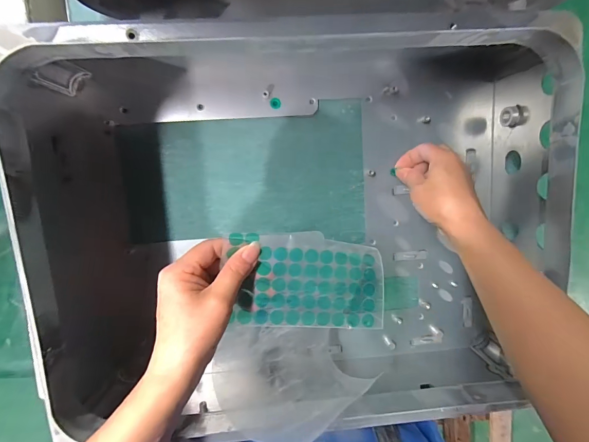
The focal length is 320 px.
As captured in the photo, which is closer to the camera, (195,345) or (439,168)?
(195,345)

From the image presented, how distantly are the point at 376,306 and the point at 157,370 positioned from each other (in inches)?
6.88

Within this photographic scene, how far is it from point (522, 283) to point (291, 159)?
0.247 meters

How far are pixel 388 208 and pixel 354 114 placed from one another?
11.4 cm

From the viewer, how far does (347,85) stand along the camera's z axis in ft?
1.140

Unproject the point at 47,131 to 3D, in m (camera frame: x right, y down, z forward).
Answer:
(-0.230, -0.084, 0.306)

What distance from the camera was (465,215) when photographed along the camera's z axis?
0.271 meters

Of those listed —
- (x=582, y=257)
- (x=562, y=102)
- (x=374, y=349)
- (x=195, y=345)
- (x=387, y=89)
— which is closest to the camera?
(x=195, y=345)

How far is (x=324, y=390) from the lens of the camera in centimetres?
31.0

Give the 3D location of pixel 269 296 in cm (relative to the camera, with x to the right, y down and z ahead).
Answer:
(-2.0, 6.2, 26.3)

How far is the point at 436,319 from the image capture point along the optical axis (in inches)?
15.55

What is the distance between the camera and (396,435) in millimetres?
350

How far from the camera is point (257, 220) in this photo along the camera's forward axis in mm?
370

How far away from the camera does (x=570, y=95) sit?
24.0 cm

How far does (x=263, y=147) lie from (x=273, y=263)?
15.2cm

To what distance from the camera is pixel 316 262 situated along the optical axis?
271mm

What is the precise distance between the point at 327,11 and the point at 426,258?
29.3cm

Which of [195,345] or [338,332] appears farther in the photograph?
[338,332]

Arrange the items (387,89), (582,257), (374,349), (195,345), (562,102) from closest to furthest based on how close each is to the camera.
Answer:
(195,345), (562,102), (387,89), (374,349), (582,257)

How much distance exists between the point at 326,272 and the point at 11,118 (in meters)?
0.254

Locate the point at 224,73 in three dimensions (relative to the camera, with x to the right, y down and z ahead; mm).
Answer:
(-72, -154, 338)

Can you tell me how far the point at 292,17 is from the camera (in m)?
0.324

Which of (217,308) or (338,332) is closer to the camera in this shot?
(217,308)
